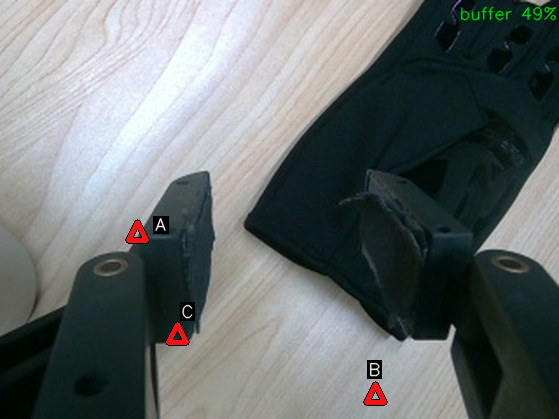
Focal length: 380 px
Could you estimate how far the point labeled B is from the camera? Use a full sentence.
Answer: The z-distance from the camera to the point labeled B is 17 cm.
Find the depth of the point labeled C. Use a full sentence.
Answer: From where the picture was taken, the point labeled C is about 8 cm away.
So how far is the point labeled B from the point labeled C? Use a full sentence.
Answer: The vector from the point labeled B to the point labeled C has a length of 12 cm.
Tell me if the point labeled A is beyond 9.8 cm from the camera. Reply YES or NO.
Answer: YES
